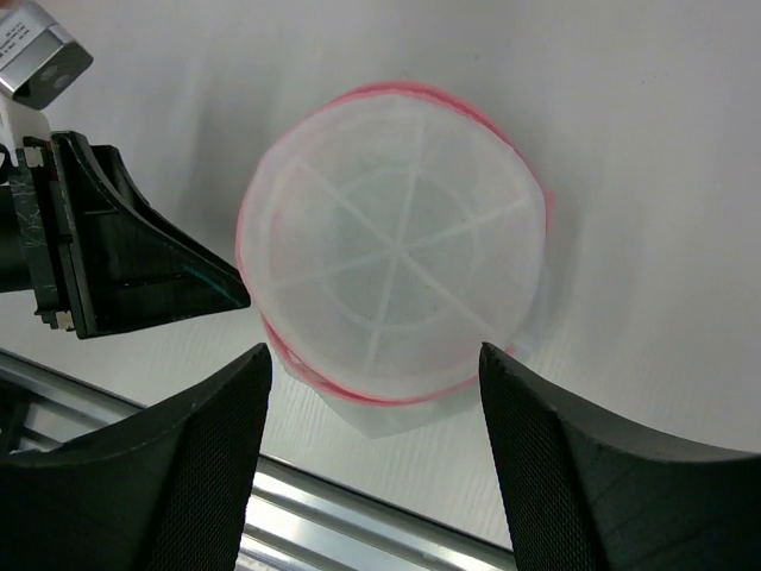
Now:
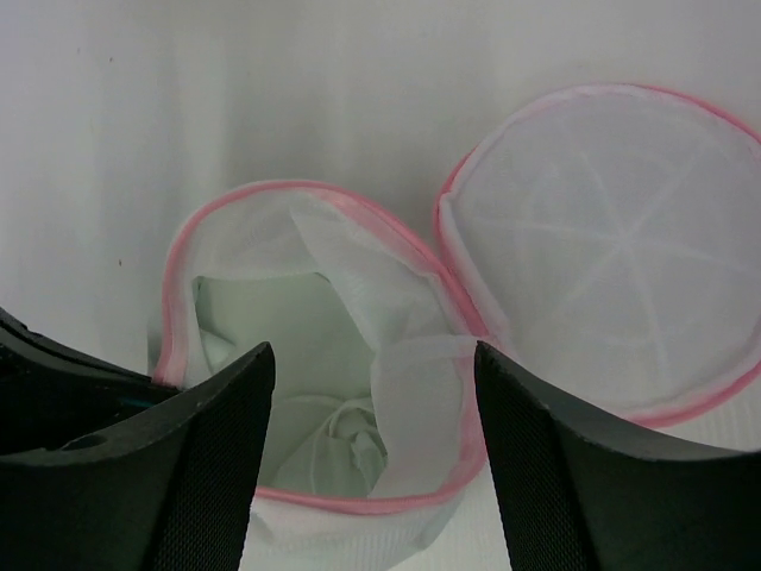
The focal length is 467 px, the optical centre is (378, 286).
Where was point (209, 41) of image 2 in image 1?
[446, 17]
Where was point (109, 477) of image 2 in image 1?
on the gripper
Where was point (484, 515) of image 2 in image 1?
hidden
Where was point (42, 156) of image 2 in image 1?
[255, 59]
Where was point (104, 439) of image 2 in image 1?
on the gripper
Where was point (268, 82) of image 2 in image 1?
[487, 72]
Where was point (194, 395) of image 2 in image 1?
on the gripper
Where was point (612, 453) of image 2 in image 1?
on the gripper
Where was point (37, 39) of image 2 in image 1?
out of view
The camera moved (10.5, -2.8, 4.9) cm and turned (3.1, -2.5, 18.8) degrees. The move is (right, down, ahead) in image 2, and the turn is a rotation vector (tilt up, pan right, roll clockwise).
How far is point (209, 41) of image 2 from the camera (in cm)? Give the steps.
Match in image 1: (446, 17)
Lens distortion: small
Without the rotation = (446, 17) rotated by (-3.1, 2.5, -18.8) degrees = (380, 38)
Parallax in x = 380 - 209 = 171 px
Pixels from centre = 380 - 378 = 2 px
Depth = (focal length · move right - pixels from centre · move ahead) / parallax = (467 · 10.5 - 2 · 4.9) / 171 = (4903.5 - 9.8) / 171 = 4893.7 / 171 = 28.6 cm
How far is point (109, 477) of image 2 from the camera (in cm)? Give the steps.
Match in image 1: it moves with the camera, so can't triangulate
Estimated depth ≈ 5.9 cm
